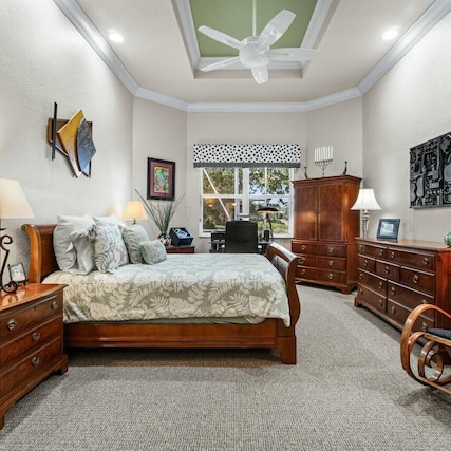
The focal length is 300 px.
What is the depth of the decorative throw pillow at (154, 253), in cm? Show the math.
Opposite edges: (140, 251), (166, 252)
Real size ~ 25.1 cm
Size in pixels = sqrt((166 - 140)**2 + (252 - 251)**2) = 26 px
Depth = focal length * real size / size in pixels = 300 * 25.1 / 26 = 289.6 cm
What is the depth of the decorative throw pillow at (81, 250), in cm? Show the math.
Opposite edges: (81, 229), (84, 274)
Real size ~ 36.2 cm
Size in pixels = sqrt((84 - 81)**2 + (274 - 229)**2) = 45 px
Depth = focal length * real size / size in pixels = 300 * 36.2 / 45 = 241.3 cm
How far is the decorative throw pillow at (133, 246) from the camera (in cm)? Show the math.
Opposite edges: (132, 224), (143, 263)
Real size ~ 39.1 cm
Size in pixels = sqrt((143 - 132)**2 + (263 - 224)**2) = 41 px
Depth = focal length * real size / size in pixels = 300 * 39.1 / 41 = 286.1 cm
